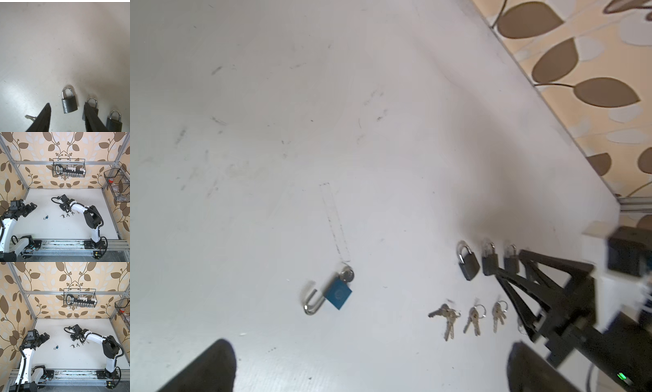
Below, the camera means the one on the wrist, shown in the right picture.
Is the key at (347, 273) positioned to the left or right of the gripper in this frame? Should be left.
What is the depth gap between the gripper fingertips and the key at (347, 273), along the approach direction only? 18.8cm or so.
